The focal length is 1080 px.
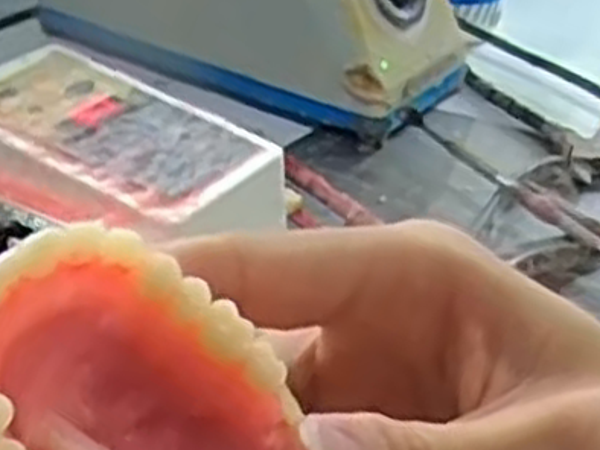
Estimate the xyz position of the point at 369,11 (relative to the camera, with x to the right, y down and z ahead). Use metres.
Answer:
(0.031, -0.094, 0.478)

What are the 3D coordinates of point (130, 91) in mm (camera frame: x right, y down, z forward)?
(-60, -47, 388)

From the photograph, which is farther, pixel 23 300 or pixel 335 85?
pixel 335 85

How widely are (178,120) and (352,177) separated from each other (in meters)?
0.123

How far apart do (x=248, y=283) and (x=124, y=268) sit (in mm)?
37

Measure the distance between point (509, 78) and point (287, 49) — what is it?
14.0cm

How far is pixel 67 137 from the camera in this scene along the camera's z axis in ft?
1.181

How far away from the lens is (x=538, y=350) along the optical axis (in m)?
0.200

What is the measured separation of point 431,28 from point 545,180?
3.79 inches

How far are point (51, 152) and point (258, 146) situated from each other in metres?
0.067

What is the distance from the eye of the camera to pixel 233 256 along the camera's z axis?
19.7cm

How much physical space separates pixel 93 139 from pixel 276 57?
0.524ft

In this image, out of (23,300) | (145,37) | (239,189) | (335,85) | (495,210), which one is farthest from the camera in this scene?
(145,37)

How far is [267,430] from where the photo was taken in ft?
0.563

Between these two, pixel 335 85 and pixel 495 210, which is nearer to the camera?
pixel 495 210

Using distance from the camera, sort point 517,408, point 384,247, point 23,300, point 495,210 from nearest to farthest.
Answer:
point 23,300 < point 517,408 < point 384,247 < point 495,210

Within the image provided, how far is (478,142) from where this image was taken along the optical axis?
51.9 cm

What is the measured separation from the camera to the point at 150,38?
548mm

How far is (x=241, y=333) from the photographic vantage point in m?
0.170

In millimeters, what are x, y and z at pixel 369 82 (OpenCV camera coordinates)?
(31, -63, 476)

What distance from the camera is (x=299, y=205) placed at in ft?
1.423

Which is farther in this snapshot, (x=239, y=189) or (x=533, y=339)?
(x=239, y=189)

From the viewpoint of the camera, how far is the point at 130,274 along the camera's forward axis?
0.544 feet
